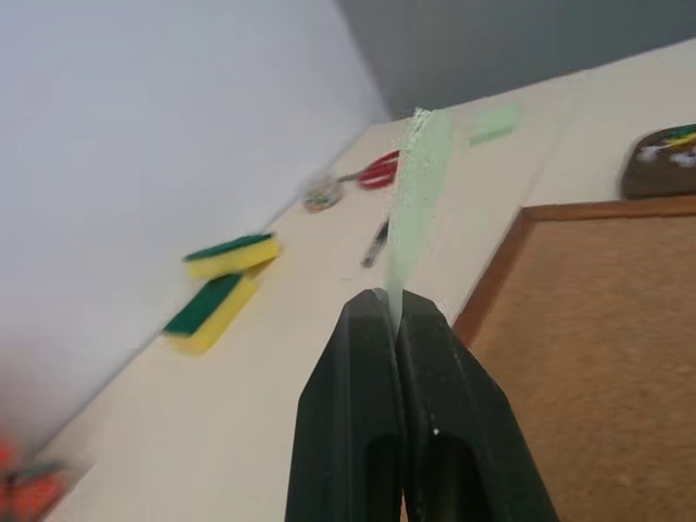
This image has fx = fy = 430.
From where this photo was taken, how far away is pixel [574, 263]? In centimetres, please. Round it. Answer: 28 centimetres
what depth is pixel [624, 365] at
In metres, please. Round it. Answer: 0.21 metres
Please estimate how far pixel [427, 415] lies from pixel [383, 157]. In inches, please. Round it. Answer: 26 inches
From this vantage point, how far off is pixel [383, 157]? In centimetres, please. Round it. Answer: 68 centimetres
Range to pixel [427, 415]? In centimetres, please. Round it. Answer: 6 centimetres
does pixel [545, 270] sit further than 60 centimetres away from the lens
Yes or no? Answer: no
